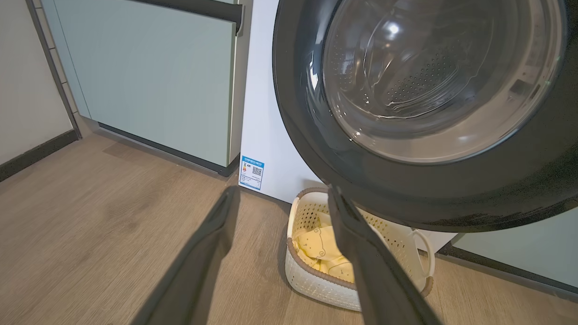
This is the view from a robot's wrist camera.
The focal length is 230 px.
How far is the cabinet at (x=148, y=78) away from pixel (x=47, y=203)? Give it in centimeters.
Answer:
46.4 cm
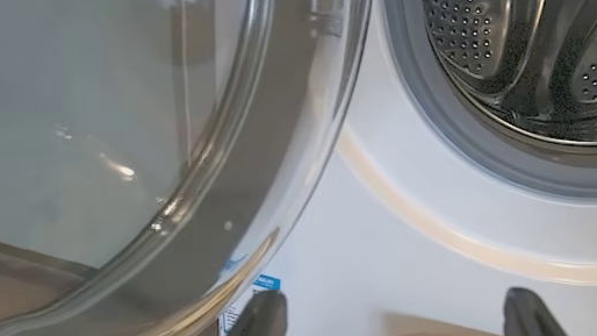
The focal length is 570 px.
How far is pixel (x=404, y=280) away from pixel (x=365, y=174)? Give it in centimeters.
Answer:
12.2 cm
